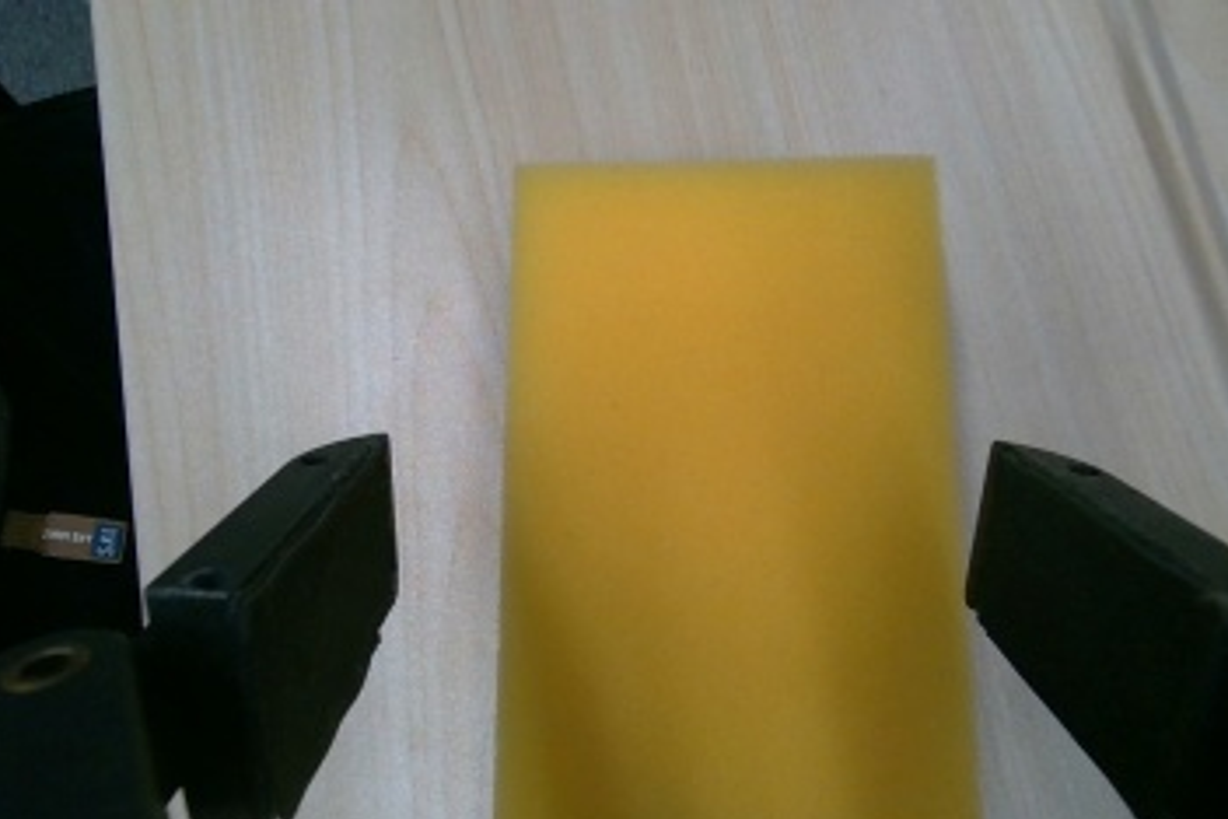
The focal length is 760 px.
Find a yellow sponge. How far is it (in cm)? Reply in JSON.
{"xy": [736, 666], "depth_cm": 11.1}
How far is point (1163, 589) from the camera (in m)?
0.065
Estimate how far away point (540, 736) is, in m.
0.112
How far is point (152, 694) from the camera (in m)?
0.062
